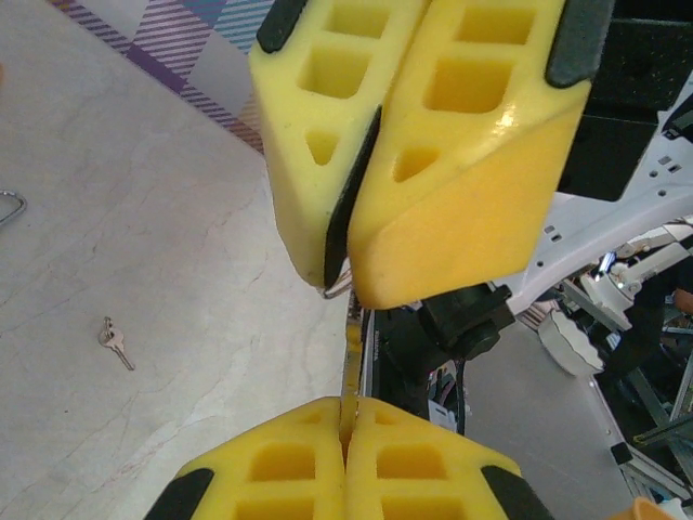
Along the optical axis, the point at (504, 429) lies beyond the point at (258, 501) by 48 cm.
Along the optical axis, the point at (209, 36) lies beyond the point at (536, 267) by 23 cm.
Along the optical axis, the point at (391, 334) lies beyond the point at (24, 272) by 17 cm.
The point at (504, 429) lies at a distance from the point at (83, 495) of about 47 cm.
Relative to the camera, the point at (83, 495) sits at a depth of 23 cm.
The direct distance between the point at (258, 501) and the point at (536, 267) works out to 37 cm.
